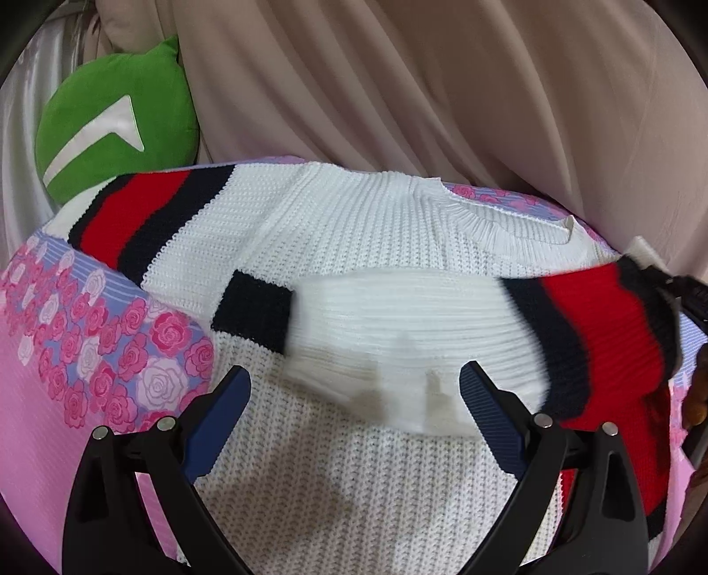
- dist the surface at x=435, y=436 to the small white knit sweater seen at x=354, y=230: 14.9 cm
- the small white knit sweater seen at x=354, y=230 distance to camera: 19.7 cm
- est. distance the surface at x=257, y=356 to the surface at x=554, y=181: 35.5 cm
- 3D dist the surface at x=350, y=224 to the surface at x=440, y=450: 16.4 cm
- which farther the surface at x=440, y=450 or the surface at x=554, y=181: the surface at x=554, y=181
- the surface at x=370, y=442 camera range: 12.6 cm
